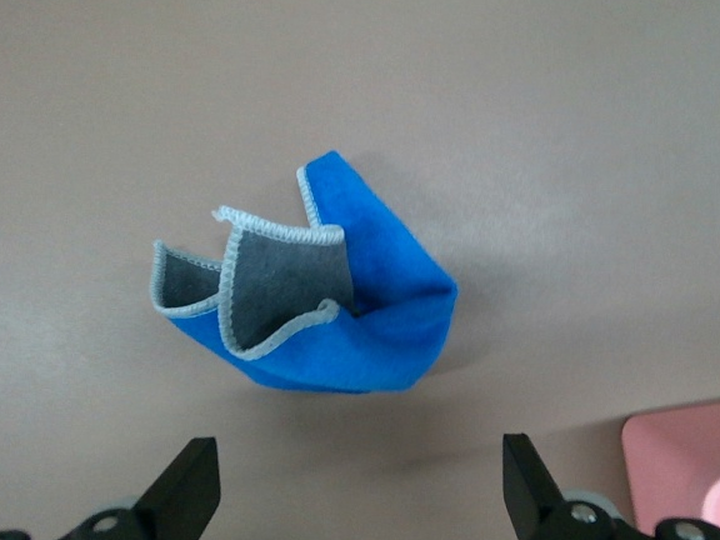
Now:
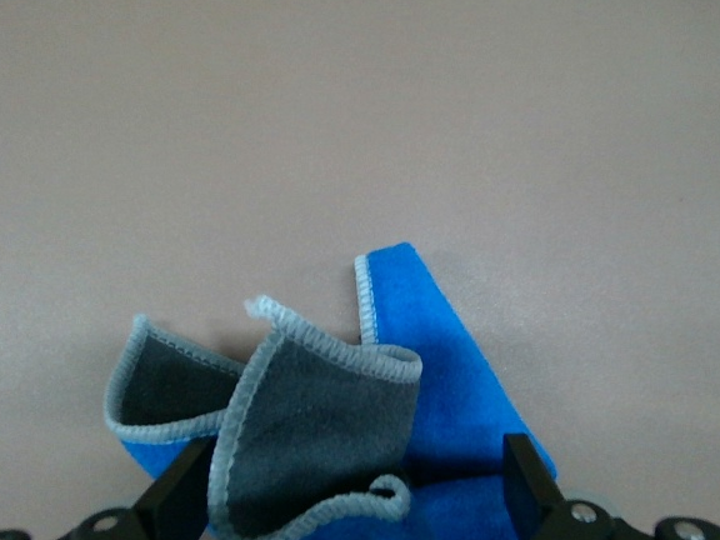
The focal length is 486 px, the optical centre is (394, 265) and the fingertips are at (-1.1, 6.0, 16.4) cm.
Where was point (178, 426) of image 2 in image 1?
[198, 300]
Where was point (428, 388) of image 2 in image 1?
[360, 249]
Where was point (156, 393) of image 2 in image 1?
[183, 290]
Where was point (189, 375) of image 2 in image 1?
[202, 278]
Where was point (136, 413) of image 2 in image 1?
[173, 302]
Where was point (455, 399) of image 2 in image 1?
[380, 253]
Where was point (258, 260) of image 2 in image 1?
[232, 188]
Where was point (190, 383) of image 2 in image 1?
[204, 283]
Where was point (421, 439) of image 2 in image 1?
[364, 284]
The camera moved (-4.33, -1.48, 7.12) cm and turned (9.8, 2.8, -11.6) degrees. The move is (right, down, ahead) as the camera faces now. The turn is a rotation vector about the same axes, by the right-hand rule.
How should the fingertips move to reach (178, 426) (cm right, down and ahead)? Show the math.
In image 1: (198, 300)
Lens distortion: small
With the camera's turn undone = (198, 300) rotated by (-9.8, -2.8, 11.6) degrees = (154, 342)
Disparity in y = 342 - 426 = -84 px
Pixels from centre = 342 - 265 = 77 px
Depth = (focal length * move down - pixels from centre * move ahead) / disparity = (486 * (-1.48) - 77 * 7.12) / (-84) = (-719.28 - 548.24) / (-84) = -1267.52 / (-84) = 15.1 cm
Right of the camera = (x - centre x) * depth / focal length = (178 - 394) * 15.1 / 486 = -6.7 cm
Down from the camera = (y - centre y) * depth / focal length = (426 - 265) * 15.1 / 486 = 5.0 cm
Offset = (right, down, depth) - fingertips = (-6.7, 5.0, 15.1) - (-1.1, 6.0, 16.4) = (-5.6, -1.0, -1.3) cm
Between the fingers? no
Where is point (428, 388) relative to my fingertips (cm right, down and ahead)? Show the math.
In image 1: (360, 249)
Lens distortion: small
With the camera's turn undone = (360, 249) rotated by (-9.8, -2.8, 11.6) degrees = (331, 323)
Disparity in x = 331 - 428 = -97 px
Pixels from centre = 331 - 394 = -63 px
Depth = (focal length * move right - pixels from centre * move ahead) / disparity = (486 * (-4.33) - (-63) * 7.12) / (-97) = (-2104.38 - (-448.56)) / (-97) = -1655.82 / (-97) = 17.1 cm
Right of the camera = (x - centre x) * depth / focal length = (428 - 394) * 17.1 / 486 = 1.2 cm
Down from the camera = (y - centre y) * depth / focal length = (388 - 265) * 17.1 / 486 = 4.3 cm
Offset = (right, down, depth) - fingertips = (1.2, 4.3, 17.1) - (-1.1, 6.0, 16.4) = (2.3, -1.7, 0.7) cm
Between the fingers? maybe
